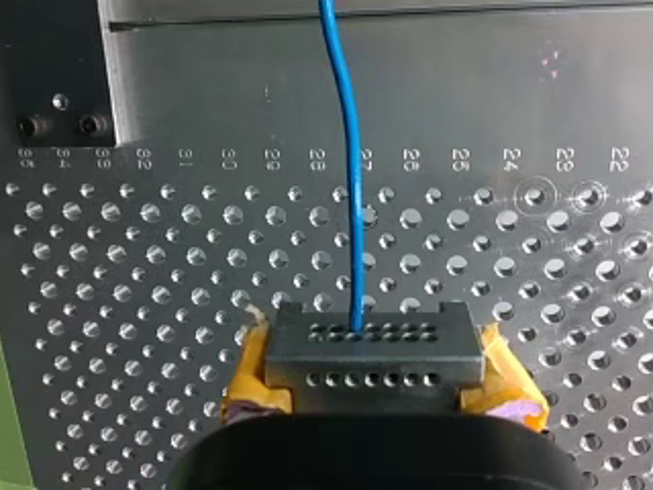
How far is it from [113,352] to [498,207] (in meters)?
0.203

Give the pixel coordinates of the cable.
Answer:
[354,160]

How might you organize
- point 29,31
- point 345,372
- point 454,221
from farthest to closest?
point 29,31, point 454,221, point 345,372

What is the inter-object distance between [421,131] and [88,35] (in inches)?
5.73

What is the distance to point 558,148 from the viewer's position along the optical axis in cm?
23.7

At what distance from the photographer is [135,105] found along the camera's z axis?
0.275 metres

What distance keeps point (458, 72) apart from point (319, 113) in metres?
0.058

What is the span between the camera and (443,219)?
0.256 m

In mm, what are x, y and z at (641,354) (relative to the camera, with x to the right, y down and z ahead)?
(132, 46, 250)

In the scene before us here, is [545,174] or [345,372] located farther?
[545,174]

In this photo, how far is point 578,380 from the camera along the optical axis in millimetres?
262

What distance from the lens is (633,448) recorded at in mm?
264

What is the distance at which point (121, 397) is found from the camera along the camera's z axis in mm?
322

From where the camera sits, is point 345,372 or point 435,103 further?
point 435,103

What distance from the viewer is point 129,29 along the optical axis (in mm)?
267

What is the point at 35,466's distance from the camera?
1.149ft

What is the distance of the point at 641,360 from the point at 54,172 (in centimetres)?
27.4

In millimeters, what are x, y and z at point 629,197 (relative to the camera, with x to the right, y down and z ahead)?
(118, -19, 235)
